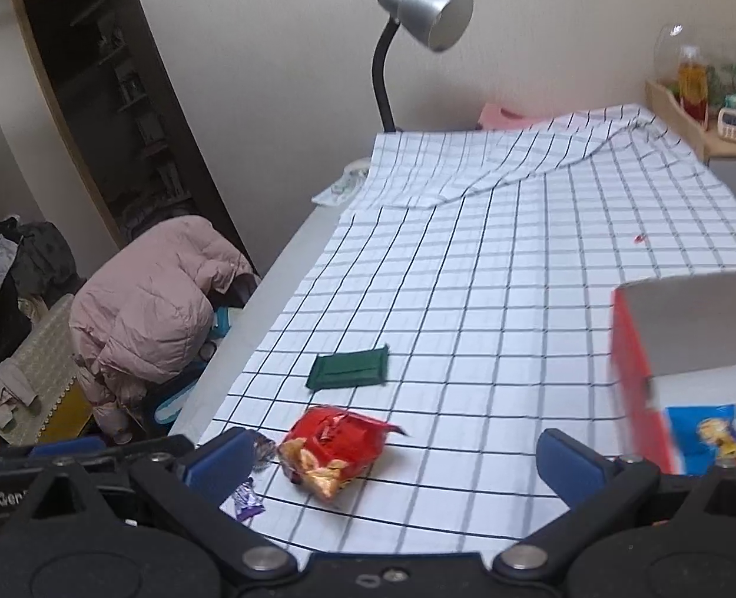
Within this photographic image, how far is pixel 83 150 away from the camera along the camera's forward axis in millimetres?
2708

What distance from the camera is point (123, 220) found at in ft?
10.096

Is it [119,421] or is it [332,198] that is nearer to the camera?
[332,198]

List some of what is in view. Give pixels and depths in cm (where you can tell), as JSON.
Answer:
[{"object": "grey desk lamp", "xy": [423, 17], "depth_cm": 66.3}, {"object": "purple candy", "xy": [246, 500]}, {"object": "red box", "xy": [635, 388], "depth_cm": 25.7}, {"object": "red snack bag", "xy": [335, 449], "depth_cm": 33.6}, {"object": "green packet", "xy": [350, 369], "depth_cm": 46.8}, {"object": "blue bag", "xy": [700, 434], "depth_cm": 24.7}]

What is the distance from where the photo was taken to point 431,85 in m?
1.004

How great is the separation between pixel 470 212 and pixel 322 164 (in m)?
0.638

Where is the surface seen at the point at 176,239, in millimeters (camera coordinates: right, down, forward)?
(-523, -169, 1117)

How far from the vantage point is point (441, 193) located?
0.762 metres

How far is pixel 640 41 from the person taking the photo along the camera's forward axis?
0.770m

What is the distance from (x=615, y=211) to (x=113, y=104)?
3.545 meters

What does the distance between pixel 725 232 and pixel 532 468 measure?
45.9cm

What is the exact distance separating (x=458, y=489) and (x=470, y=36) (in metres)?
0.992

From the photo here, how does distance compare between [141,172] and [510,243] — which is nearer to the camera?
[510,243]

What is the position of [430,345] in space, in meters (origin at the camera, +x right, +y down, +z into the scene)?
(0.068, 0.050, 0.476)

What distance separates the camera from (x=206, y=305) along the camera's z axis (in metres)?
1.037

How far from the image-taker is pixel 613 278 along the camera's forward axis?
46.7cm

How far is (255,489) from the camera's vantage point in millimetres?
388

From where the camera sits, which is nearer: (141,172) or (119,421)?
(119,421)
